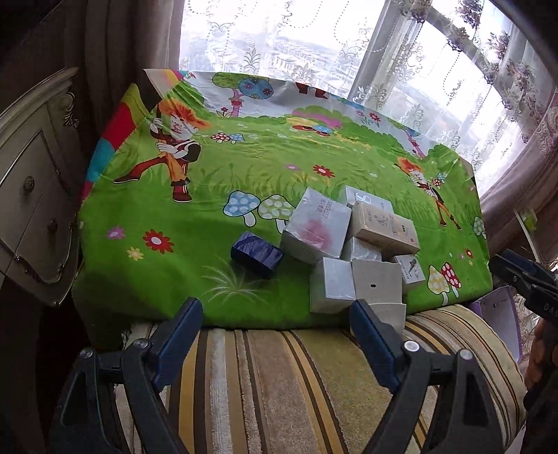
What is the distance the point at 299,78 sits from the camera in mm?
521

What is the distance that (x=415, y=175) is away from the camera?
0.480m

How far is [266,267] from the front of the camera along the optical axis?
0.209 metres

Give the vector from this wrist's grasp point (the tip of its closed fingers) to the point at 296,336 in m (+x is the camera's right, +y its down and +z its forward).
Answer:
(0.021, 0.055, 0.059)

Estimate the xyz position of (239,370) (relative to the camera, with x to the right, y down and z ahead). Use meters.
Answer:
(-0.026, 0.095, 0.136)

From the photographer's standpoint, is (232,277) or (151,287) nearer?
(151,287)

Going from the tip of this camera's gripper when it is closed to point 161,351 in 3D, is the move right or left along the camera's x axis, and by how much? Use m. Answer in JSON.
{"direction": "left", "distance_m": 0.043}

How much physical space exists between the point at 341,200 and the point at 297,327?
187 millimetres

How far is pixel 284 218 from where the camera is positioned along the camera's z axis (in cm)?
27.6

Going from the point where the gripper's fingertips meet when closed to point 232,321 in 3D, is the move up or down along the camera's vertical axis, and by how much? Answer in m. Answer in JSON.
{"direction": "down", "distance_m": 0.041}

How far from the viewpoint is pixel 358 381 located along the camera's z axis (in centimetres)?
12.9

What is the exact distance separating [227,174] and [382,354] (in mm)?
300

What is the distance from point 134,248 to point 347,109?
669 millimetres

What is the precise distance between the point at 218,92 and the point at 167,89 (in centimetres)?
18.4

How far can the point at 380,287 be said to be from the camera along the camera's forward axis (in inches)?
7.93

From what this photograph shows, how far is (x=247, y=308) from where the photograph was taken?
201mm

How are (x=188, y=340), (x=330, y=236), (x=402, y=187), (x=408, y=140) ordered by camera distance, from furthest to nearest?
(x=408, y=140) > (x=402, y=187) > (x=330, y=236) > (x=188, y=340)

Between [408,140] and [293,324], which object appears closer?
[293,324]

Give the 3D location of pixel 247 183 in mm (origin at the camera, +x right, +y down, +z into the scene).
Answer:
(-40, -85, 303)

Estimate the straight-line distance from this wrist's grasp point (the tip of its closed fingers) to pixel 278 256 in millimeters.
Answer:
91

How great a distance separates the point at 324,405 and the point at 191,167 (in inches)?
13.20

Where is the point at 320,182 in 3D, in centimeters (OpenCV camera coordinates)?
(7.5, -9.7, 34.0)

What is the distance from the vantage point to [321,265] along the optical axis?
0.204 metres

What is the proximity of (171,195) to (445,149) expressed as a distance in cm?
76.6

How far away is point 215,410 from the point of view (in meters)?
0.103

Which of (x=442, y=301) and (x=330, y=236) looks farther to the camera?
(x=442, y=301)

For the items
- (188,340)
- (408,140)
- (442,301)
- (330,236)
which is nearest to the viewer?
(188,340)
